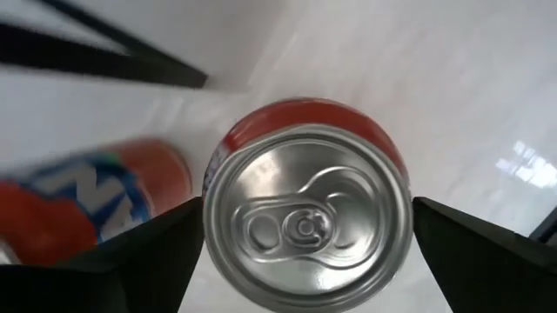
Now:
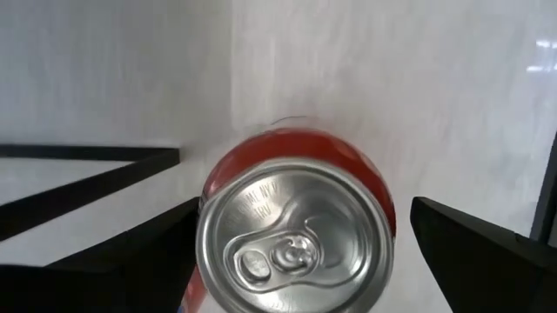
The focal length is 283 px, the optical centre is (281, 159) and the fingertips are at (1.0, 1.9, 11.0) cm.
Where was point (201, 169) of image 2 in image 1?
[219, 104]
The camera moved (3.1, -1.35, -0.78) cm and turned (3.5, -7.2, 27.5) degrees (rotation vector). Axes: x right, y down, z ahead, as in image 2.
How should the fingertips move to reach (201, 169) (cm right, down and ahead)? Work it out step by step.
Same point in image 1: (219, 104)
Lens distortion: small
Without the rotation = (219, 104) rotated by (-3.5, 7.2, -27.5) degrees = (241, 148)
Shift in x = 241 − 201 = 40 px
Pixels from centre = 241 − 281 = -40 px
Depth = (focal length × move right − pixels from centre × move ahead) ÷ shift = (283 × 3.1 − (-40) × (-0.78)) ÷ 40 = (877.3 − 31.2) ÷ 40 = 846.1 ÷ 40 = 21.2 cm
Right of the camera = (x − centre x) × depth ÷ focal length = (201 − 281) × 21.2 ÷ 283 = -6.0 cm
Down from the camera = (y − centre y) × depth ÷ focal length = (169 − 159) × 21.2 ÷ 283 = 0.7 cm
From the fingertips = (right, down, depth) − fingertips = (-6.0, 0.7, 21.2) − (1.0, 1.9, 11.0) = (-7.0, -1.2, 10.2) cm
Between the fingers? no
